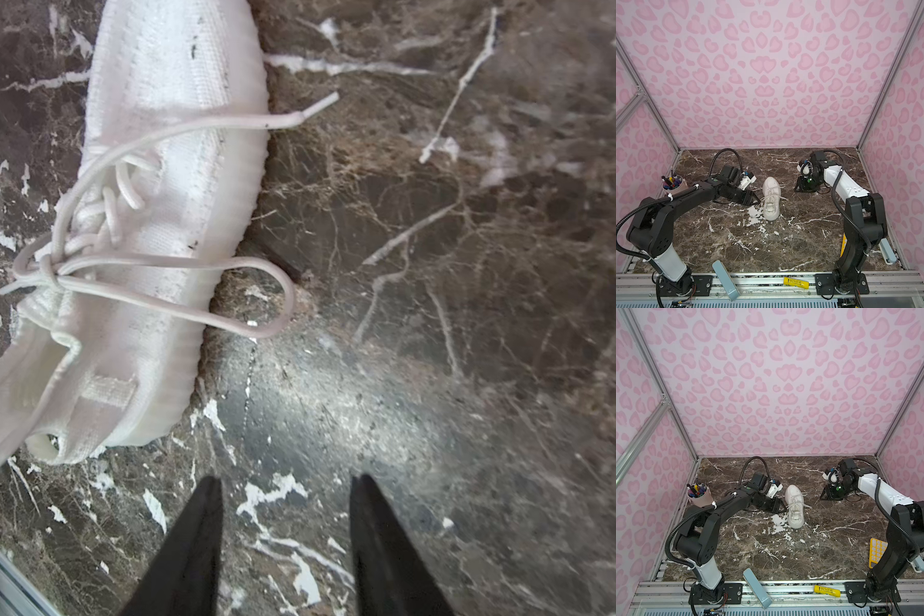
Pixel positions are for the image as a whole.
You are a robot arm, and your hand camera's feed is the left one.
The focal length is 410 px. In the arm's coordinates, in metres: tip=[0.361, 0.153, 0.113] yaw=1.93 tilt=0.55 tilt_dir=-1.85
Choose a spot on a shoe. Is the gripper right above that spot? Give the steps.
Shoe: at (170, 90)
Spot straight below the gripper: (381, 353)
Gap right in the picture ≈ -0.088 m
Gap up in the picture ≈ 0.109 m
Picture right, in the arm's axes = (cos(yaw), sin(yaw)) = (cos(1.93), sin(1.93)) = (-0.352, 0.936)
Picture up, in the arm's axes = (-sin(yaw), cos(yaw)) = (-0.936, -0.352)
Move = gap right · picture right + gap up · picture up = -0.088 · (-0.352, 0.936) + 0.109 · (-0.936, -0.352) = (-0.071, -0.121) m
Goal = tip + move = (0.361, 0.153) + (-0.071, -0.121) = (0.290, 0.032) m
Distance to move = √((-0.071)² + (-0.121)²) = 0.140 m
Lined up (within 0.02 m)? 0.140 ≥ 0.02, so no
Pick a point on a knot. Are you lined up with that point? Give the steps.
Knot: at (47, 273)
Spot straight below the gripper: (381, 353)
Gap right in the picture ≈ -0.128 m
Gap up in the picture ≈ 0.035 m
Picture right, in the arm's axes = (cos(yaw), sin(yaw)) = (cos(1.93), sin(1.93)) = (-0.352, 0.936)
Picture up, in the arm's axes = (-sin(yaw), cos(yaw)) = (-0.936, -0.352)
Move = gap right · picture right + gap up · picture up = -0.128 · (-0.352, 0.936) + 0.035 · (-0.936, -0.352) = (0.012, -0.132) m
Goal = tip + move = (0.361, 0.153) + (0.012, -0.132) = (0.373, 0.021) m
Distance to move = √(0.012² + (-0.132)²) = 0.133 m
Lined up (within 0.02 m)? 0.133 ≥ 0.02, so no
